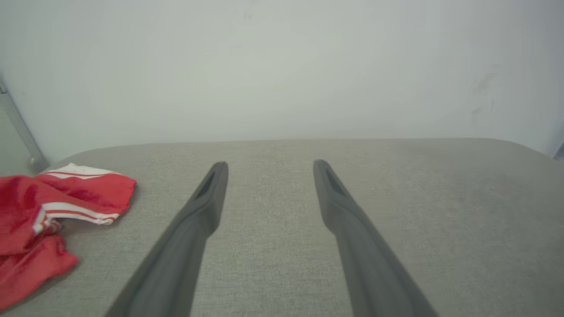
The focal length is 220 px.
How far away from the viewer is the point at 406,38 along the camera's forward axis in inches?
22.52

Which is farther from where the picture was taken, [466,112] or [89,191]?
[466,112]

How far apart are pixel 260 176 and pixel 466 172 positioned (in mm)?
359

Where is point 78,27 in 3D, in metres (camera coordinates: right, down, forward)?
(-0.482, -0.297, 0.485)

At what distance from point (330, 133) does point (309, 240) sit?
1.579ft

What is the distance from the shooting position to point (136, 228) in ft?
0.813

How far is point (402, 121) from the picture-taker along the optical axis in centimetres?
68.5

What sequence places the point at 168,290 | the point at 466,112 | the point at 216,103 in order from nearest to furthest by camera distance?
the point at 168,290
the point at 216,103
the point at 466,112

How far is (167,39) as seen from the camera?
1.702 feet

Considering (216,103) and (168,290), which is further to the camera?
(216,103)

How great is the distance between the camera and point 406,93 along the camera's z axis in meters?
0.643

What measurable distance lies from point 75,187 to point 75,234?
0.214ft

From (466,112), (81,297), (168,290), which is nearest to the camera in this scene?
(168,290)

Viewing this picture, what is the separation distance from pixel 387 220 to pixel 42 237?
0.387m

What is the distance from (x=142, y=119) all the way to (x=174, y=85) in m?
0.146

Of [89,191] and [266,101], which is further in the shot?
[266,101]

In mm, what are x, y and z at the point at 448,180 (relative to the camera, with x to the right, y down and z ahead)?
(272, 47, 342)

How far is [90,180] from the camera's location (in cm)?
28.4

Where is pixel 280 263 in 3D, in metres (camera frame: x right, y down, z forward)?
(0.000, 0.112, 0.215)

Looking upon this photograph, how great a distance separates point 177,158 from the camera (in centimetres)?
39.6

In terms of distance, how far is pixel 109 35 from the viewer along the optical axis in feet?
1.644

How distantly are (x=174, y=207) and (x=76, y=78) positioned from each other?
0.541m

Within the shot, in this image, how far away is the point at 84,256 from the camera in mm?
215
